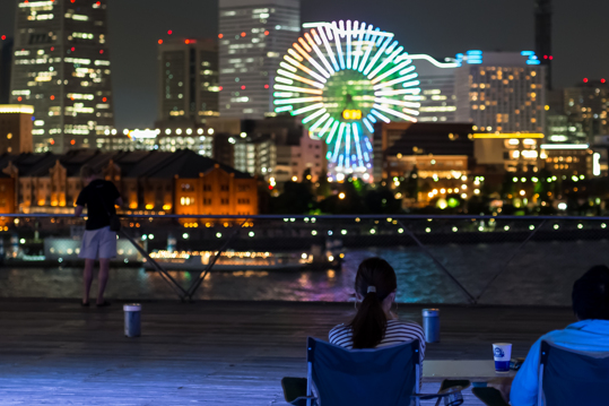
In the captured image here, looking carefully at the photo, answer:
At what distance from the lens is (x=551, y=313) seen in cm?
1074

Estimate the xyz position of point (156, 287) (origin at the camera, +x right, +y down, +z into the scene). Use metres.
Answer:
(-6.23, 3.57, 41.17)

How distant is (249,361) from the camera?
774 cm

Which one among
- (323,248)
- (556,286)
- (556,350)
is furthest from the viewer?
(323,248)

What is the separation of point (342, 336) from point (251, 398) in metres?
2.20

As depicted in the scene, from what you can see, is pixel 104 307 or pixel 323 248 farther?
pixel 323 248

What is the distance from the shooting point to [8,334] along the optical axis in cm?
922

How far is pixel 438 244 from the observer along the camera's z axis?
220ft

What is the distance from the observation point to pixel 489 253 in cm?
6387

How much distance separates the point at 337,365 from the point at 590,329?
1037 mm

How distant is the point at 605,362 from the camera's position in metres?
3.73

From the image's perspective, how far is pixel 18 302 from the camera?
11.9m

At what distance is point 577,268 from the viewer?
48.3m

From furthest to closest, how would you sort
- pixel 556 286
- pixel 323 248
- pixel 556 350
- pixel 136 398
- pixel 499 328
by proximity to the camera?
1. pixel 323 248
2. pixel 556 286
3. pixel 499 328
4. pixel 136 398
5. pixel 556 350

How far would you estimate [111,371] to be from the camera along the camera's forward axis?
734 centimetres

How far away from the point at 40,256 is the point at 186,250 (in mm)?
15972

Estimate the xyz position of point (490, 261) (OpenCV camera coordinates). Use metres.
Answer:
(11.29, 3.56, 58.58)

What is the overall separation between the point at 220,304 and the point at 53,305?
1.94 m

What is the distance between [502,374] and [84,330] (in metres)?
5.84

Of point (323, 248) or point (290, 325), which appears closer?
point (290, 325)

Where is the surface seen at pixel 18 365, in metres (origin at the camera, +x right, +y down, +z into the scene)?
(-2.20, 1.25, 7.59)

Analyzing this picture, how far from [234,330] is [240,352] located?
49.4 inches

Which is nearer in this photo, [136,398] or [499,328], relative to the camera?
[136,398]
